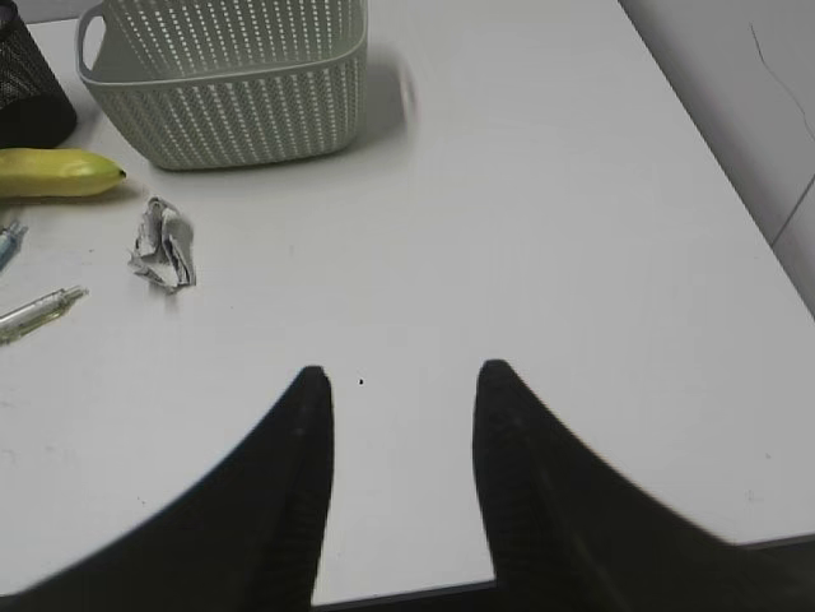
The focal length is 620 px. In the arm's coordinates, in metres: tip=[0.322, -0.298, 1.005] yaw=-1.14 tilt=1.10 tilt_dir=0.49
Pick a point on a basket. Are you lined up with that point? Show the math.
Basket: at (229, 77)
Where the gripper would land, going straight down: below the image
Error right in the image ~ -0.123 m
Error up in the image ~ 0.312 m
Image right, in the arm's axes = (cos(yaw), sin(yaw)) = (cos(-1.14), sin(-1.14)) = (0.418, -0.909)
Image up, in the arm's axes = (-sin(yaw), cos(yaw)) = (0.909, 0.418)
Move = error right * image right + error up * image up = -0.123 * (0.418, -0.909) + 0.312 * (0.909, 0.418) = (0.232, 0.242) m
New position = tip + move = (0.322, -0.298) + (0.232, 0.242) = (0.554, -0.056) m
Length of the move = sqrt(0.232**2 + 0.242**2) = 0.335 m
Lined up (within 0.02 m)? 0.335 >= 0.02, so no
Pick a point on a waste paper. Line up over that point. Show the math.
Waste paper: at (162, 244)
Where the gripper would land, going straight down: below the image
Error right in the image ~ -0.184 m
Error up in the image ~ 0.237 m
Image right, in the arm's axes = (cos(yaw), sin(yaw)) = (cos(-1.14), sin(-1.14)) = (0.418, -0.909)
Image up, in the arm's axes = (-sin(yaw), cos(yaw)) = (0.909, 0.418)
Move = error right * image right + error up * image up = -0.184 * (0.418, -0.909) + 0.237 * (0.909, 0.418) = (0.139, 0.266) m
New position = tip + move = (0.322, -0.298) + (0.139, 0.266) = (0.461, -0.032) m
Length of the move = sqrt(0.139**2 + 0.266**2) = 0.300 m
Lined up to begin with (within 0.02 m)? 0.300 >= 0.02, so no
